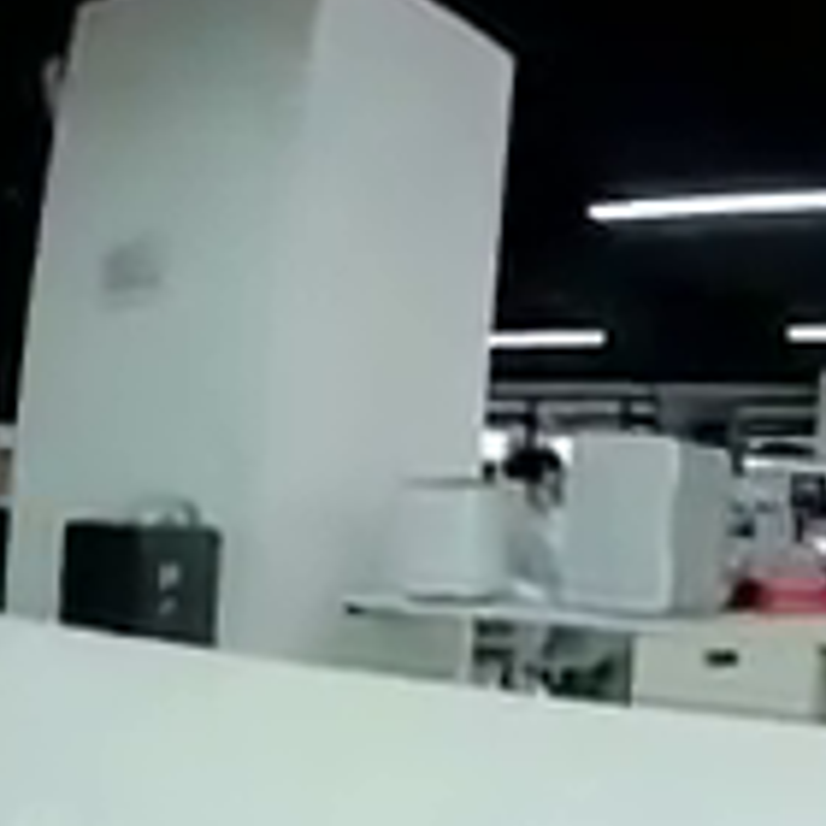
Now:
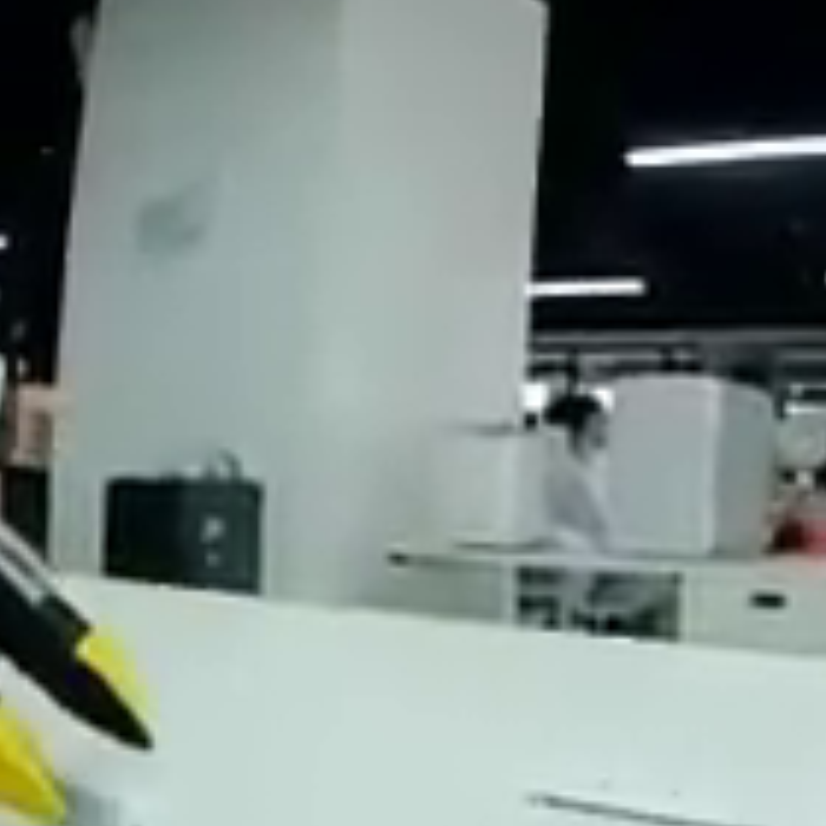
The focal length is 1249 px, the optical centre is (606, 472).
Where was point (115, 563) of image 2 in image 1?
[71, 610]
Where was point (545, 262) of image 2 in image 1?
[507, 313]
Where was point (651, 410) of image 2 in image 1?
[609, 464]
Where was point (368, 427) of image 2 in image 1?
[327, 477]
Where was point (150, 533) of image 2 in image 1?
[107, 579]
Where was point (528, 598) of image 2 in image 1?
[483, 651]
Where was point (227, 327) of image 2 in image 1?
[188, 372]
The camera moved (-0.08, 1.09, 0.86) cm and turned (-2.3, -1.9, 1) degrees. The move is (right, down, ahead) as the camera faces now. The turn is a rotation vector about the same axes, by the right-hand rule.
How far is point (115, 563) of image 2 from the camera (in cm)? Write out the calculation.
Match in image 1: (71, 610)
Lens distortion: too large to triangulate
Depth ≈ 314.4 cm
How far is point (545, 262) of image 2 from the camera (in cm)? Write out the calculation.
Match in image 1: (507, 313)
Lens distortion: small
Without the rotation = (507, 313) rotated by (2.3, 1.9, -1) degrees = (545, 264)
Parallax in y = 264 − 262 = 2 px, too small to triangulate
Depth ≈ 546.9 cm
